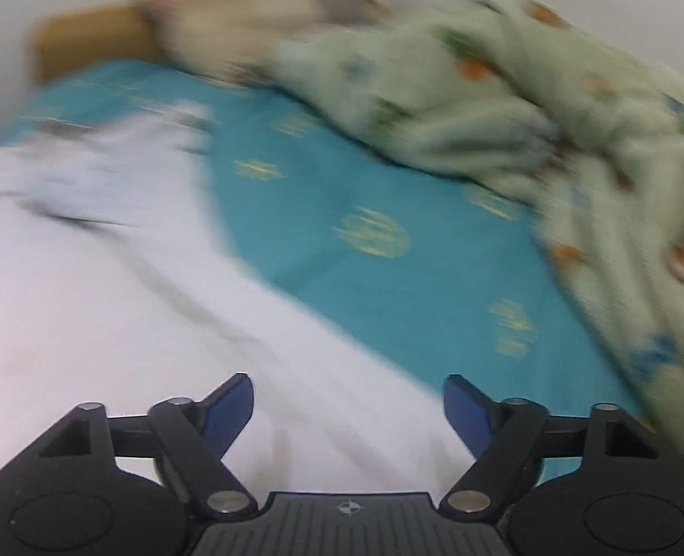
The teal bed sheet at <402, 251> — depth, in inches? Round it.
About 16 inches from the camera.
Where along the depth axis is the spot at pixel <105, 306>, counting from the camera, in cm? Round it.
About 27 centimeters from the camera.
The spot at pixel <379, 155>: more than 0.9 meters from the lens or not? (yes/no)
no
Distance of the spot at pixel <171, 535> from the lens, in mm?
Its depth is about 48 millimeters.
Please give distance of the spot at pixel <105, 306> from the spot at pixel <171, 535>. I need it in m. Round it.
Close to 0.27 meters.
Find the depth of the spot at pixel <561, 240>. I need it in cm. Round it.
That's 39 centimeters.
